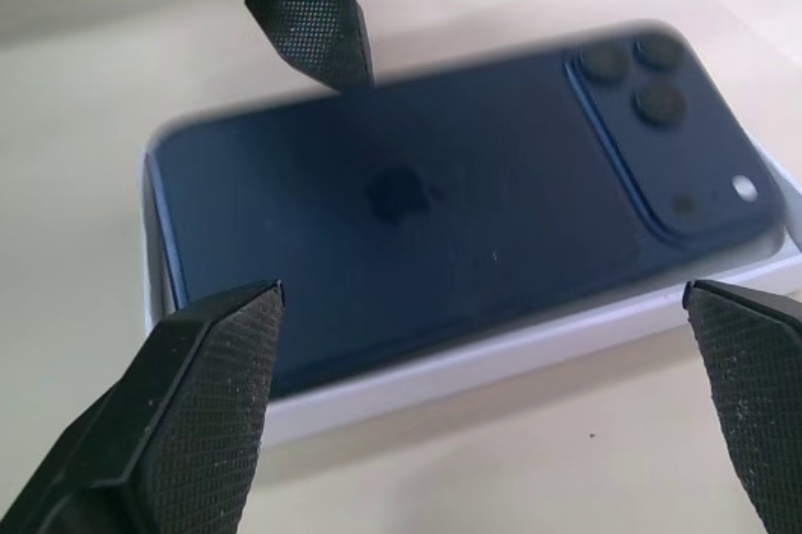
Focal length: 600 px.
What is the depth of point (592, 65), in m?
0.198
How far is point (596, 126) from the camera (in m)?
0.189
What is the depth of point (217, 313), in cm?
7.8
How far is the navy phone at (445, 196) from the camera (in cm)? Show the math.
Actual span ~ 17.8 cm
Opposite edges: (169, 281), (728, 110)
Span in the image = sqrt((728 - 169)**2 + (281 - 110)**2) = 585 px
Distance from the camera = focal length * actual span / span in the image = 600 * 17.8 / 585 = 18.3 cm
